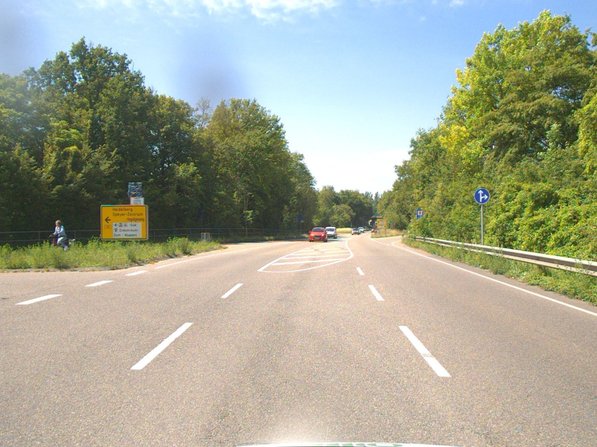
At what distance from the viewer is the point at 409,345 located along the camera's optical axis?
7375 millimetres

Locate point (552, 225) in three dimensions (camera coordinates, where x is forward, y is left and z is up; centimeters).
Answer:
(2102, -899, -7)

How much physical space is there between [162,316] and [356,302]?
3.74 m

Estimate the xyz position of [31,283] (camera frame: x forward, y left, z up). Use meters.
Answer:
(14.89, 6.46, -1.39)

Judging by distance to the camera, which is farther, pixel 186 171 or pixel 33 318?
pixel 186 171

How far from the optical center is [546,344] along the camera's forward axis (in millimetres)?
7551

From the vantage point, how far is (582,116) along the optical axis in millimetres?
18307

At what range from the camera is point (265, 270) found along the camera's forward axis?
18862 millimetres

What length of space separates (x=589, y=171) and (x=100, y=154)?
3878 centimetres

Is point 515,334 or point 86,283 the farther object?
point 86,283

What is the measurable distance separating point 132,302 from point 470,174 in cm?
2957

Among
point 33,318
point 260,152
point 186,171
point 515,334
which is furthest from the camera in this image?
point 260,152

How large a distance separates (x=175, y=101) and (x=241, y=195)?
555 inches

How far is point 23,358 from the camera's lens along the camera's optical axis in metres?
6.66

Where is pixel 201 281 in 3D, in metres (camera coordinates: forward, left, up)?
(15.24, 2.42, -1.40)

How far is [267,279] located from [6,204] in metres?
26.9

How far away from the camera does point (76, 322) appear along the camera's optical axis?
903 centimetres

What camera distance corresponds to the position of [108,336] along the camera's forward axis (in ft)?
25.9

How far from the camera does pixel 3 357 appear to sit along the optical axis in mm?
6736

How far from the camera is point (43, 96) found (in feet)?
151

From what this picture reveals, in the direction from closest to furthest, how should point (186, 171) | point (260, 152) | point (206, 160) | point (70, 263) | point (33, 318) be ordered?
point (33, 318), point (70, 263), point (186, 171), point (206, 160), point (260, 152)

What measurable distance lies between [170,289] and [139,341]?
6.02m

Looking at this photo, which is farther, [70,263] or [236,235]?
[236,235]
